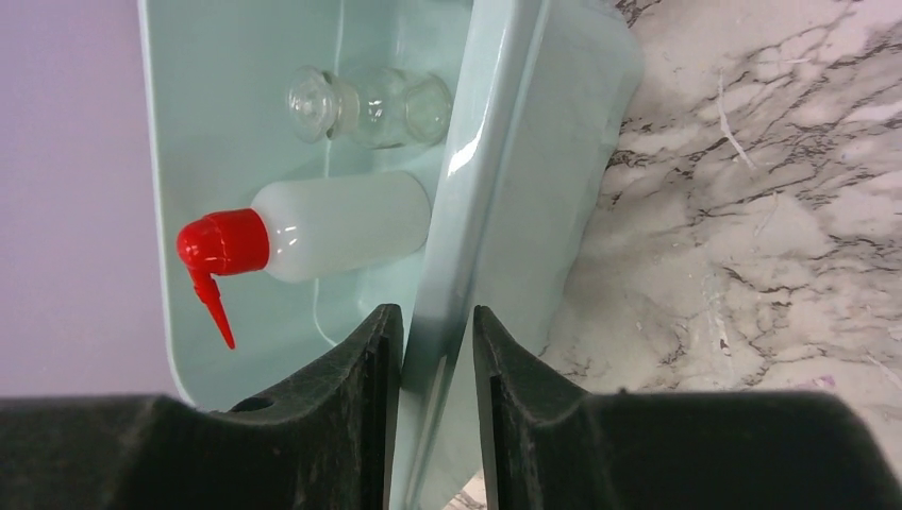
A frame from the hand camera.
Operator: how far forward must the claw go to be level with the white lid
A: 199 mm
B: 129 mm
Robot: B
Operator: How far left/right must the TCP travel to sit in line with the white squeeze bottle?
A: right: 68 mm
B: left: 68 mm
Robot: B
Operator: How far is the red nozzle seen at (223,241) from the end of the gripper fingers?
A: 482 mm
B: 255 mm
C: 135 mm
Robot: C
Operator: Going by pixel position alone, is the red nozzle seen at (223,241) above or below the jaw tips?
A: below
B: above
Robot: B
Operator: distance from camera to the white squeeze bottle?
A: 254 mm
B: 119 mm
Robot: A
